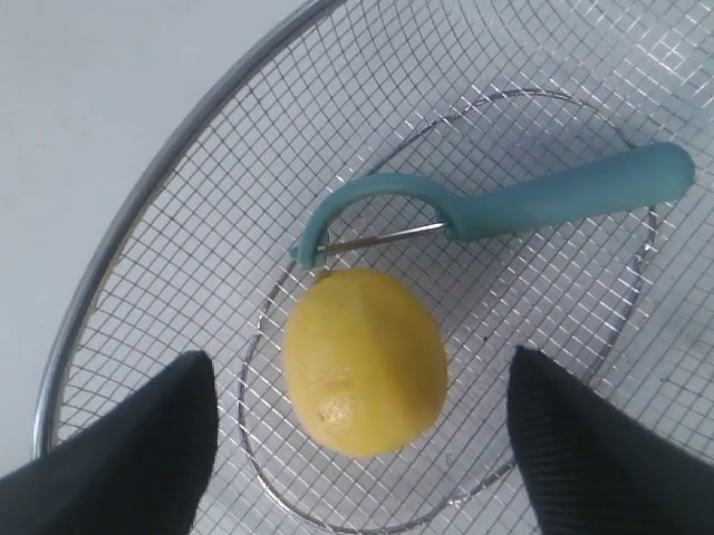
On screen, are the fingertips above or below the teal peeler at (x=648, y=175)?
below

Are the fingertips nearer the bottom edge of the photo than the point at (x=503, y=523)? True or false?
false

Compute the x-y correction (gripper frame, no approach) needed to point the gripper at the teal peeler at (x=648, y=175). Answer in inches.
4.4 inches right and 0.9 inches up

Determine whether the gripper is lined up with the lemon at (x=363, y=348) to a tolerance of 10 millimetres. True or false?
false

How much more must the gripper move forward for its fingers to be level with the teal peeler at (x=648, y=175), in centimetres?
10.7 centimetres

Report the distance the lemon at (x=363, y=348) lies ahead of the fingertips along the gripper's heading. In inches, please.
2.0 inches

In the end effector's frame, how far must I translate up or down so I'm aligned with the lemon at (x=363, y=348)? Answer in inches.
0.8 inches down

